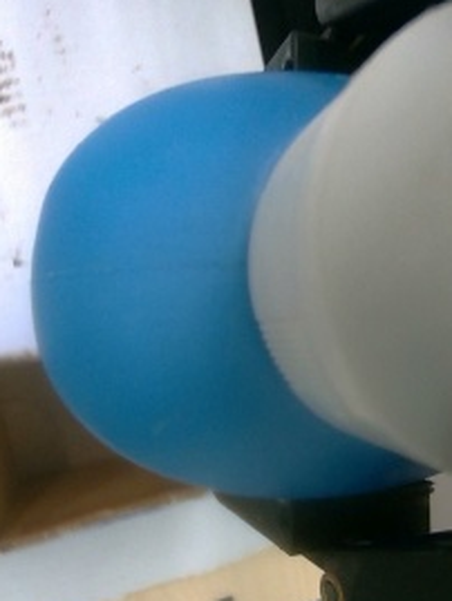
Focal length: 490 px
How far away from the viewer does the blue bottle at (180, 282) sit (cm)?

Depth: 7.7cm.

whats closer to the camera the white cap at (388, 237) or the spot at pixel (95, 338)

The white cap at (388, 237) is nearer.

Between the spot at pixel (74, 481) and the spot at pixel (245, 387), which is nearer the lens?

I'd say the spot at pixel (245, 387).

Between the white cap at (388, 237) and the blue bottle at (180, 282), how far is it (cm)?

The distance is about 3.4cm.

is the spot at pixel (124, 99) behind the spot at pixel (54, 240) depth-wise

yes

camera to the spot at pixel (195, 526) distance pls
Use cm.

Around 42.9cm.

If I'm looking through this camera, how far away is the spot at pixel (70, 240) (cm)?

Roughly 8.5cm.

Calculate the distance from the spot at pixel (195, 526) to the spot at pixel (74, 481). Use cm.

My estimate is 14.0cm.

